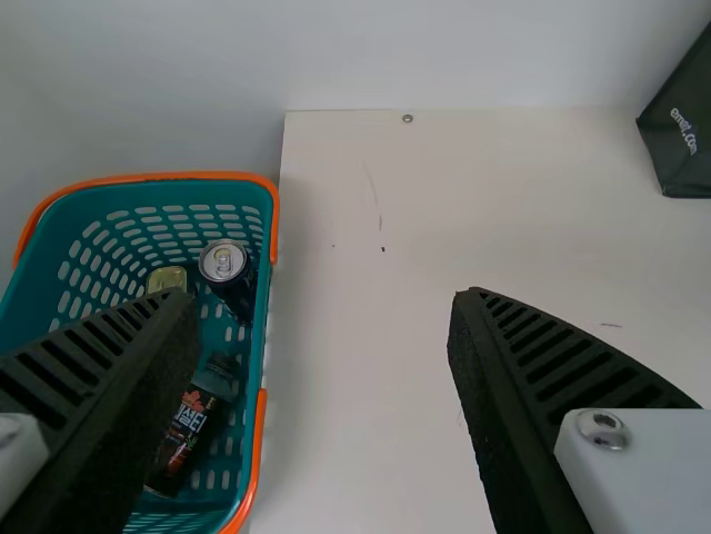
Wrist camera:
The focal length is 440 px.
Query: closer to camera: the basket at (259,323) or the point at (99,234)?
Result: basket at (259,323)
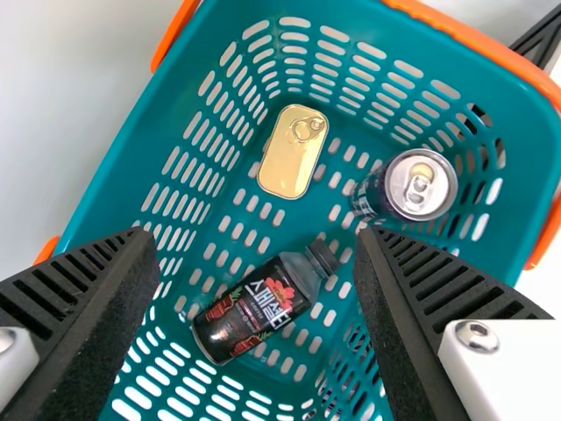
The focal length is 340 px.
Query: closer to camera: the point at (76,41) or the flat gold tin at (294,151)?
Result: point at (76,41)
